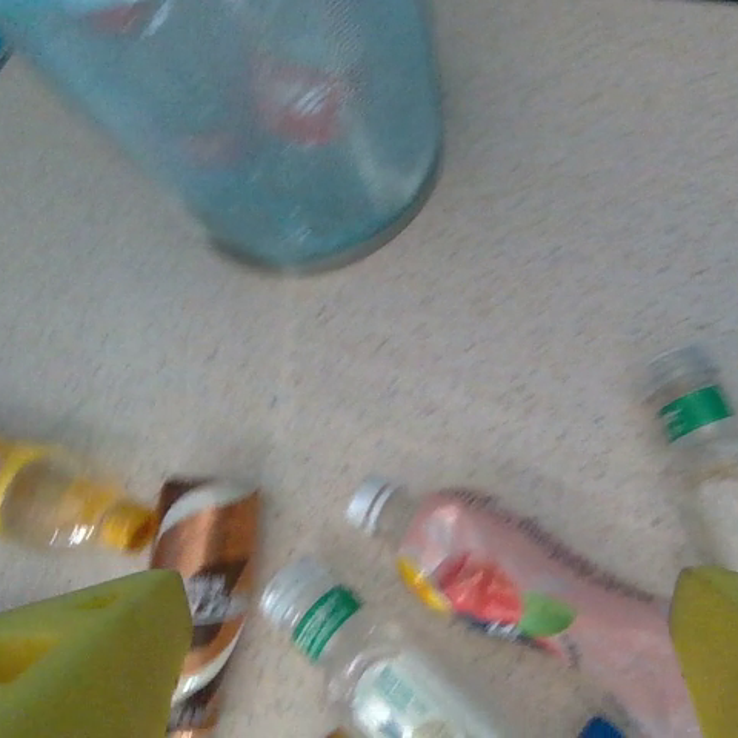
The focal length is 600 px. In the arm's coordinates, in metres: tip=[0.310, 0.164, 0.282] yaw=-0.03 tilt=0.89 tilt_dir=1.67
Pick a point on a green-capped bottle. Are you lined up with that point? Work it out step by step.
Green-capped bottle: pixel (371, 661)
Spot straight below the gripper: (501, 626)
Offset right in the picture ≈ -0.065 m
Offset up in the picture ≈ -0.015 m
Picture right, in the arm's axes = (cos(yaw), sin(yaw)) = (cos(-0.03), sin(-0.03)) = (1.000, -0.030)
Picture up, in the arm's axes = (-sin(yaw), cos(yaw)) = (0.030, 1.000)
Move = offset right × picture right + offset up × picture up = -0.065 × (1.000, -0.030) + (-0.015) × (0.030, 1.000) = (-0.065, -0.013) m
New position = tip + move = (0.310, 0.164) + (-0.065, -0.013) = (0.245, 0.151) m
Distance to move = √((-0.065)² + (-0.013)²) = 0.066 m
Lined up (within 0.02 m)? 0.066 ≥ 0.02, so no
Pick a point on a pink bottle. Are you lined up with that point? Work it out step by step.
Pink bottle: pixel (525, 585)
Spot straight below the gripper: (501, 626)
Offset right in the picture ≈ 0.011 m
Offset up in the picture ≈ 0.017 m
Picture right, in the arm's axes = (cos(yaw), sin(yaw)) = (cos(-0.03), sin(-0.03)) = (1.000, -0.030)
Picture up, in the arm's axes = (-sin(yaw), cos(yaw)) = (0.030, 1.000)
Move = offset right × picture right + offset up × picture up = 0.011 × (1.000, -0.030) + 0.017 × (0.030, 1.000) = (0.012, 0.017) m
New position = tip + move = (0.310, 0.164) + (0.012, 0.017) = (0.322, 0.181) m
Distance to move = √(0.012² + 0.017²) = 0.021 m
Lined up (within 0.02 m)? 0.021 ≥ 0.02, so no
